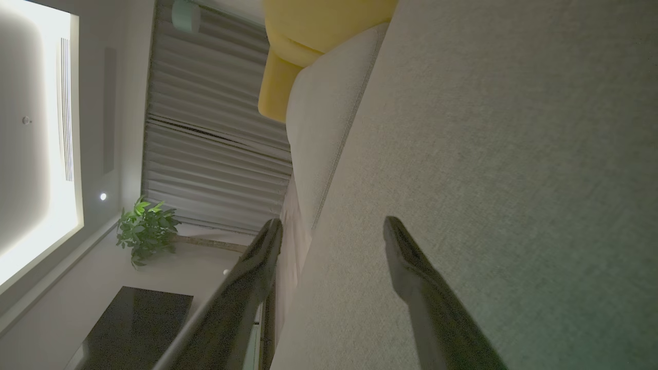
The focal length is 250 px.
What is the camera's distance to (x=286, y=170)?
3.836 meters

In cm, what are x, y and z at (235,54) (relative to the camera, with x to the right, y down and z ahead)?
(-116.8, -189.2, 312.5)

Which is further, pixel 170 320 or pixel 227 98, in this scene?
pixel 227 98

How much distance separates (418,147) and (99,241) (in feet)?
13.385

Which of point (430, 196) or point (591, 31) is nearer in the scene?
point (591, 31)

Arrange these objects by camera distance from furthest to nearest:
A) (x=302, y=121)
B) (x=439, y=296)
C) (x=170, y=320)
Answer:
1. (x=170, y=320)
2. (x=302, y=121)
3. (x=439, y=296)

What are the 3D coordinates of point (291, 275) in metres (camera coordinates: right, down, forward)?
(-0.340, 0.631, 2.293)

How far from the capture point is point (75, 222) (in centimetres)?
263.9

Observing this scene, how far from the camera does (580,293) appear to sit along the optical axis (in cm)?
9.3

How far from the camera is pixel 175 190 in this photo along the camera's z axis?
3.715 meters

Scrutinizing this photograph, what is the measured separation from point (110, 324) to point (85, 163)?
1.811 meters

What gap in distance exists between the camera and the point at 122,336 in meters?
2.137

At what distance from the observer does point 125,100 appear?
3.057m

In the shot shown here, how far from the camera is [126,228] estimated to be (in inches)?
116.44

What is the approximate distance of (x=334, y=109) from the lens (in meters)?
0.611

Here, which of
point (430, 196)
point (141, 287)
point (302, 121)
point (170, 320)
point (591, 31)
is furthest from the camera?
point (141, 287)

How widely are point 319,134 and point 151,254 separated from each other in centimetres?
341.2

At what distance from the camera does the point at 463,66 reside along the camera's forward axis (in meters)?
0.175

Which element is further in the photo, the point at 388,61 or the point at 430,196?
the point at 388,61

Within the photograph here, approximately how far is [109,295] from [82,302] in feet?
0.705

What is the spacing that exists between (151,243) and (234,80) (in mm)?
2269

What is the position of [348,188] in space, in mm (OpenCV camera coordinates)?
(25, -22, 320)

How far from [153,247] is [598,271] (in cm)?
378.0
